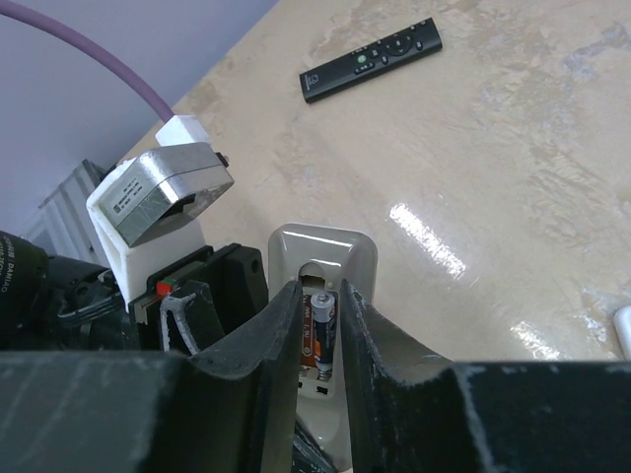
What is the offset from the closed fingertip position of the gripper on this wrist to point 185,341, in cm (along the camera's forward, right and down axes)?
(1.7, -5.8, 2.5)

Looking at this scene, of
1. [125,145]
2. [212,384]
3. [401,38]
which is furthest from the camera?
[125,145]

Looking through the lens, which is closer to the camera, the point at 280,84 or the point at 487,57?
the point at 487,57

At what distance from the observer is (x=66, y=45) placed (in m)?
0.428

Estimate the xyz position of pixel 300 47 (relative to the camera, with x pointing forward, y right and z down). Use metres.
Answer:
(0.462, -0.028, -0.233)

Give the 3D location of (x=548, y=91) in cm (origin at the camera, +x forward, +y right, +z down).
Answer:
(34.0, 20.0, -13.4)

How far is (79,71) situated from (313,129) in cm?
29.1

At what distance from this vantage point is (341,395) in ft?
0.589

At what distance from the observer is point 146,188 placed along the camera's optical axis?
0.147m

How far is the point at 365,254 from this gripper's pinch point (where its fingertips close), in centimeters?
2.8

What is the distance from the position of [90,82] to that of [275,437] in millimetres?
543

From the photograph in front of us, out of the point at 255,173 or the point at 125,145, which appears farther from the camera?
the point at 125,145

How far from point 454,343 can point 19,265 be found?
288 mm

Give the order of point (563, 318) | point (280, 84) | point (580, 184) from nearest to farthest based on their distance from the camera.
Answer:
point (563, 318), point (580, 184), point (280, 84)

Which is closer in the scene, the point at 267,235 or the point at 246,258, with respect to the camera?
the point at 246,258

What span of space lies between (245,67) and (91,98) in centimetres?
19.6

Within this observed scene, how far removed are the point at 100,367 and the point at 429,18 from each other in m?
0.450

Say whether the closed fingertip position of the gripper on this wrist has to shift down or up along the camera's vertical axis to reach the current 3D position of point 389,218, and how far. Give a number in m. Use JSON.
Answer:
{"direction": "up", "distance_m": 0.040}

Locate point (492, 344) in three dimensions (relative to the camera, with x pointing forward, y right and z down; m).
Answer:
(0.299, 0.131, 0.079)

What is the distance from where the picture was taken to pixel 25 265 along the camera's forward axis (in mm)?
186

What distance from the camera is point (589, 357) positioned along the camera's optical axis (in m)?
0.275

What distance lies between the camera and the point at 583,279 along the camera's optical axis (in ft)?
0.951

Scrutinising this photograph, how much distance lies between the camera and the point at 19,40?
0.403 metres

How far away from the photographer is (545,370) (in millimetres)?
33

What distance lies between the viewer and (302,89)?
424 millimetres

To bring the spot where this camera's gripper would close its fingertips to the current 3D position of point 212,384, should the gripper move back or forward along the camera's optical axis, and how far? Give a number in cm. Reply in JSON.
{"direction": "back", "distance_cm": 11.0}

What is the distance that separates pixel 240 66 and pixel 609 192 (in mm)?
423
